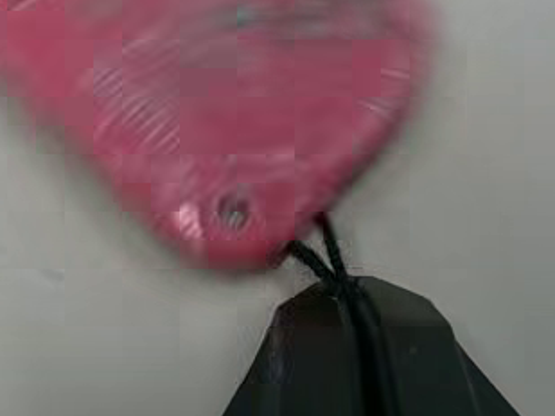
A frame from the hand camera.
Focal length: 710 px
Question: Tell which is farther away: point (311,386) or point (223,149).
Answer: point (223,149)

Question: Please tell me the depth of point (345,318) as seen from the camera.
Answer: approximately 7.7 cm

Question: Estimate how far from the lens point (128,70) is.
Answer: approximately 9.9 cm

Question: Point (26,289) is how far from the camera?
Answer: approximately 10.5 cm

Question: Depth reading at point (176,388)?
Answer: approximately 9.8 cm

Question: Let me know whether point (243,58) is farther from the camera than 20 cm. Yes or no?
Answer: no

